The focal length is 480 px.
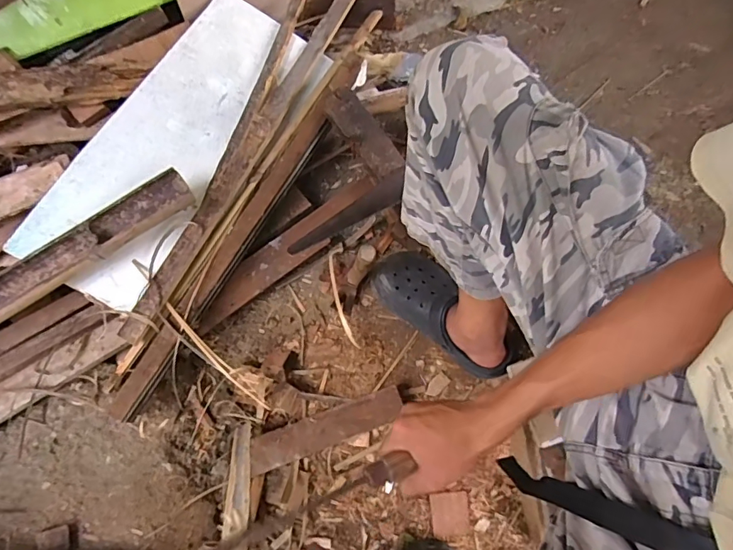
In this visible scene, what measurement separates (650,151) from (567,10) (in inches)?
14.43

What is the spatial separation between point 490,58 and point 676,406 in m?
0.352

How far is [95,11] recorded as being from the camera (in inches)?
34.59

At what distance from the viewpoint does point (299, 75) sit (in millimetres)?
889

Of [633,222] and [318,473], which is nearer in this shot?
[633,222]

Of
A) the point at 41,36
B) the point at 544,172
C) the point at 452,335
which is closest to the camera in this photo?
the point at 544,172

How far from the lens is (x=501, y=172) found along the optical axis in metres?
0.459

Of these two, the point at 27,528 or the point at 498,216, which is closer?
the point at 498,216

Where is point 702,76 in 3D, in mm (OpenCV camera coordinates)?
(735, -434, 1043)

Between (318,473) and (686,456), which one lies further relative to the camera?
(318,473)

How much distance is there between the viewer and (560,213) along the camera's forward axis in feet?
1.493

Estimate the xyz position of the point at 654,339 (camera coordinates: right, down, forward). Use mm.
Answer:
(244, 55, 405)

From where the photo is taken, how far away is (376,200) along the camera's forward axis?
30.23 inches

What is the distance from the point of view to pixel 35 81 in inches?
32.05

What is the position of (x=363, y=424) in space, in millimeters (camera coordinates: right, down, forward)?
(-5, 243, 775)

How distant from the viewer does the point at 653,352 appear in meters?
0.408

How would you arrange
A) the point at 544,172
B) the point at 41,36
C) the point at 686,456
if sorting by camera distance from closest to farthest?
1. the point at 686,456
2. the point at 544,172
3. the point at 41,36

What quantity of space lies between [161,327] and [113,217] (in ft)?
0.653

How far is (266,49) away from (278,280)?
44.6cm

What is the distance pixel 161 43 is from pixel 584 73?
864mm

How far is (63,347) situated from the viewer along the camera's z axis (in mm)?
804

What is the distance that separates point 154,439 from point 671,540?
74.0 cm

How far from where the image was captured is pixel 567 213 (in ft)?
1.478
